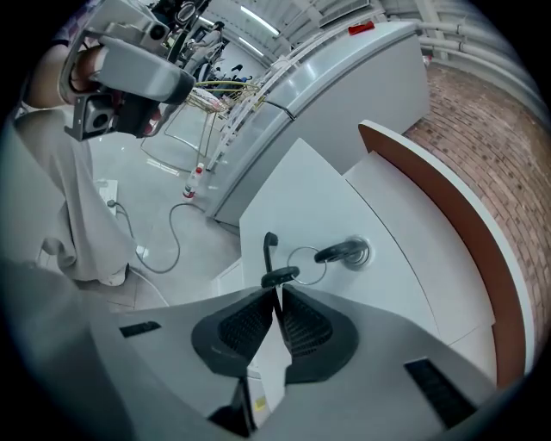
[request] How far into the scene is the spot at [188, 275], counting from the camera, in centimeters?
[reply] 48.5 centimeters
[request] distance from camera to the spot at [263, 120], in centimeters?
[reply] 48.7 centimeters
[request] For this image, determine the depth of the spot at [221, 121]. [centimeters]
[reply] 159.4 centimeters
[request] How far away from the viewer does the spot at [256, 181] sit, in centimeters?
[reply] 60.0 centimeters
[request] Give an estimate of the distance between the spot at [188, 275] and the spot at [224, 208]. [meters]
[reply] 0.378 meters
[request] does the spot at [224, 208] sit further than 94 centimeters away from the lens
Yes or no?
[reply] No
